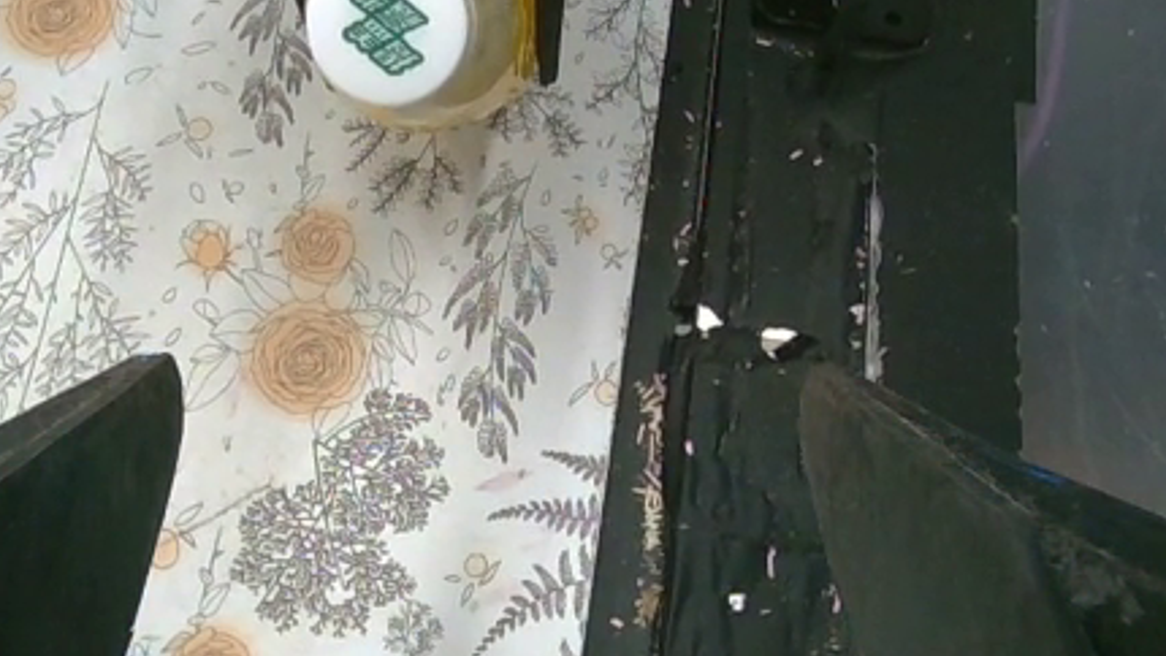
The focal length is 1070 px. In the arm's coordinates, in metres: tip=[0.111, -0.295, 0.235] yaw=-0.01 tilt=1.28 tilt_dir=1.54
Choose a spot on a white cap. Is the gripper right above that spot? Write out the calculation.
White cap: pixel (394, 47)
Going straight down, the gripper lands at: (461, 569)
Error right in the image: about -0.017 m
Error up in the image: about 0.067 m
Image right, in the arm's axes = (cos(yaw), sin(yaw)) = (cos(-0.01), sin(-0.01)) = (1.000, -0.010)
Image up, in the arm's axes = (-sin(yaw), cos(yaw)) = (0.010, 1.000)
Move = error right * image right + error up * image up = -0.017 * (1.000, -0.010) + 0.067 * (0.010, 1.000) = (-0.016, 0.067) m
New position = tip + move = (0.111, -0.295) + (-0.016, 0.067) = (0.095, -0.228) m
Distance to move = sqrt((-0.016)^2 + 0.067^2) = 0.069 m
Lined up (within 0.02 m)? 0.069 >= 0.02, so no
